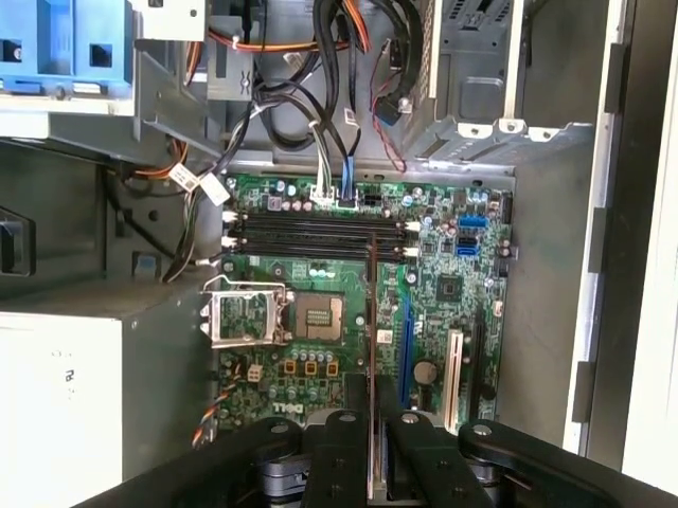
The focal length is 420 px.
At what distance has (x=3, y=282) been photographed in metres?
0.251

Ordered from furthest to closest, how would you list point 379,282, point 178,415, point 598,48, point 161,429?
point 379,282 > point 178,415 > point 161,429 > point 598,48

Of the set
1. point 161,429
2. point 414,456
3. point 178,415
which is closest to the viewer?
point 414,456

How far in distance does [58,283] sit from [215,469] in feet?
0.943

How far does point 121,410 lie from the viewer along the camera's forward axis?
228mm

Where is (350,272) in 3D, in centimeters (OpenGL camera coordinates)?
(0.9, -1.2, -36.0)

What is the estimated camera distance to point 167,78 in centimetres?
24.1

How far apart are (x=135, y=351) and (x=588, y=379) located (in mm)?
245

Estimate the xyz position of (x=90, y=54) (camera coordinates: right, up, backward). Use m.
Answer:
(-0.118, 0.097, -0.196)

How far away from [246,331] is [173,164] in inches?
5.96

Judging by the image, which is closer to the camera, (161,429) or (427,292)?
(161,429)

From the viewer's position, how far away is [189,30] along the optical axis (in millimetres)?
204

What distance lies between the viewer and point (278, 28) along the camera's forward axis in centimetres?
35.3

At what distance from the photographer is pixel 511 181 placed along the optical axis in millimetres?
354

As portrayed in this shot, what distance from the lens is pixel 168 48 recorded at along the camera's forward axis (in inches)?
9.43

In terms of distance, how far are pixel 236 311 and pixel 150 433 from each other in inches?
4.89

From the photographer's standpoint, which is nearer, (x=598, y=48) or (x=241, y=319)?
(x=598, y=48)

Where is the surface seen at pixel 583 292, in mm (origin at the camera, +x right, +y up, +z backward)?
(121, -17, -206)

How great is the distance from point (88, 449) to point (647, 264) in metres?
0.305

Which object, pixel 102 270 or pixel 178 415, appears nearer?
pixel 178 415

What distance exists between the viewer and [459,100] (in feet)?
1.180

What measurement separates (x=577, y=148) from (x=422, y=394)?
0.230 meters

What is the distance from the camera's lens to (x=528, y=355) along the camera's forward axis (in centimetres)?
31.5
